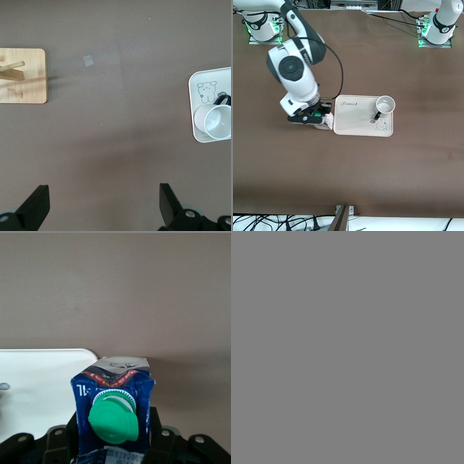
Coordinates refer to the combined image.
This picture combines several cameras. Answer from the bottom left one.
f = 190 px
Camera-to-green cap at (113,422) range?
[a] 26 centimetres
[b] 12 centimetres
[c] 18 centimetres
b
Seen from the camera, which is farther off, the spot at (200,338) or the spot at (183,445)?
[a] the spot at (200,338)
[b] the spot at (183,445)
a
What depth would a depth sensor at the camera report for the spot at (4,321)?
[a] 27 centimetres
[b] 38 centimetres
b
